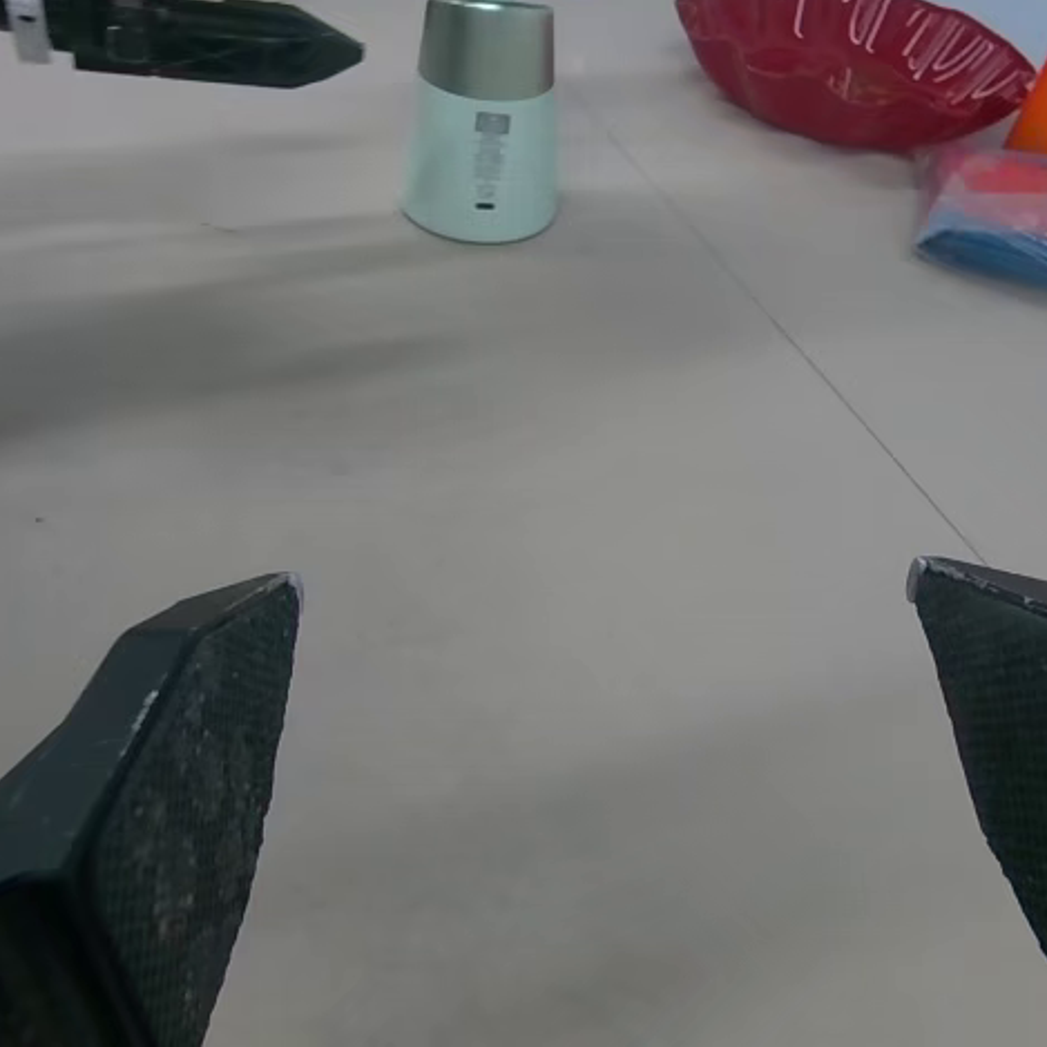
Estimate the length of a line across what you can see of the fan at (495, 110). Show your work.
True size ≈ 6.4 cm
Endpoints: (418, 110), (554, 110)
Size in the image = 554 − 418 = 136 px
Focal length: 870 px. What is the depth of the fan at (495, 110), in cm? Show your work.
Distance from the camera = focal length × true size / size in the image = 870 × 6.4 / 136 = 40.9 cm
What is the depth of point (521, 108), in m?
0.395
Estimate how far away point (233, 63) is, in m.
0.318
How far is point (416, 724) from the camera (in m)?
0.249
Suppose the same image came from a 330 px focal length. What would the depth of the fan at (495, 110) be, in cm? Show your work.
Distance from the camera = focal length × true size / size in the image = 330 × 6.4 / 136 = 15.5 cm
